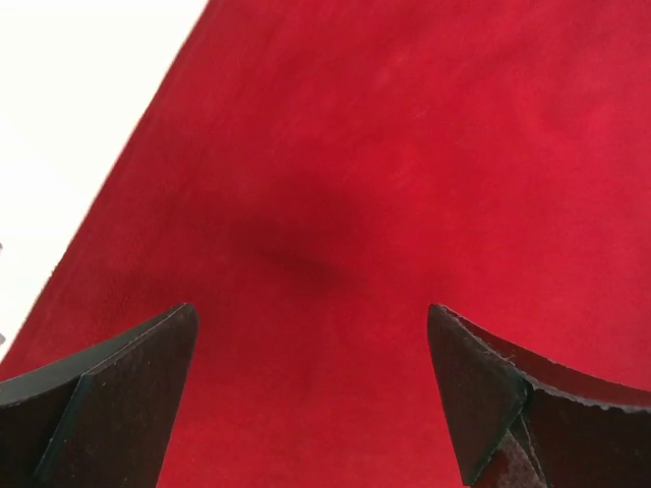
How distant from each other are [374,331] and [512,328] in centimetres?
8.1

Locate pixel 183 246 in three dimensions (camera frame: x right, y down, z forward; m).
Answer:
(-0.064, 0.000, 0.170)

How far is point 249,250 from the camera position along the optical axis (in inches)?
6.96

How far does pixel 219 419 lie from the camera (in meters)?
0.185

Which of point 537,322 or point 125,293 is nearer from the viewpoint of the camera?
point 125,293

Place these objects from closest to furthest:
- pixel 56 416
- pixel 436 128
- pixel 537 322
1. pixel 56 416
2. pixel 436 128
3. pixel 537 322

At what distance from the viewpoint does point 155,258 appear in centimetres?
16.8

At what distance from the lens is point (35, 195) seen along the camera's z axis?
153 millimetres

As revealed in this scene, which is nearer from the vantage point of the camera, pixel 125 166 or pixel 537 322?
pixel 125 166

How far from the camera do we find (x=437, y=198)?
0.197 metres

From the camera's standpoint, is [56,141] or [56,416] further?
[56,141]

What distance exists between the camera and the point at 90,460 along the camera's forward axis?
82 millimetres

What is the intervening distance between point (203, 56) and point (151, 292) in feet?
0.329

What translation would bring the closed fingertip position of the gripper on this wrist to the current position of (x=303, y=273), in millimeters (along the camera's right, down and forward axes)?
(-5, -12, 37)

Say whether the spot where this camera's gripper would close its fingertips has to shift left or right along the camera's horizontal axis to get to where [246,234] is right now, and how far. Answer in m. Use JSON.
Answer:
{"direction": "left", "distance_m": 0.030}

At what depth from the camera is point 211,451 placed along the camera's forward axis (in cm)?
18.6

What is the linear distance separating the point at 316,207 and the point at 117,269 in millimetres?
89

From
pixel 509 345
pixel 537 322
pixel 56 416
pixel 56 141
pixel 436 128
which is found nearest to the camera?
pixel 56 416

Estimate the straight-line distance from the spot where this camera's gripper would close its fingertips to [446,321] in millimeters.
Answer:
50

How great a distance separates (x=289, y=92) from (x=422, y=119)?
64mm

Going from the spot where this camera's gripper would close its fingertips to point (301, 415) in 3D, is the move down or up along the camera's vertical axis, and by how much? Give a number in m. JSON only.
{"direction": "down", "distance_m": 0.059}

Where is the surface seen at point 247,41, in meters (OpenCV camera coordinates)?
(-0.034, -0.084, 0.161)

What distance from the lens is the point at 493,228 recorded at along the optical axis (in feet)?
0.681

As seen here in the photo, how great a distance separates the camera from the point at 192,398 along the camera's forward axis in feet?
0.593

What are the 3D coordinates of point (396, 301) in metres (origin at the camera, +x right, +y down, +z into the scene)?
(0.032, 0.027, 0.200)

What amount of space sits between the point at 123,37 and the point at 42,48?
0.093 ft

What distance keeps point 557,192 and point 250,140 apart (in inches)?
6.46
